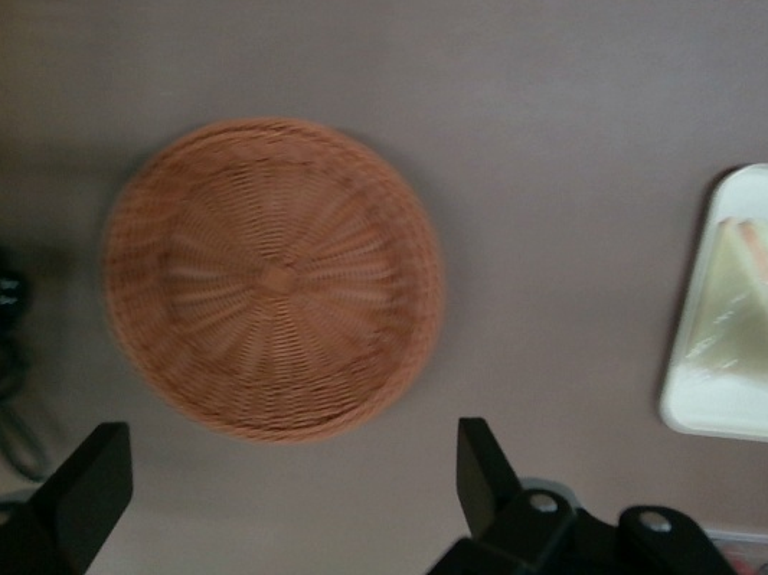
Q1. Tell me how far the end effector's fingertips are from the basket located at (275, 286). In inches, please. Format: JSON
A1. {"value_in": 14.3}

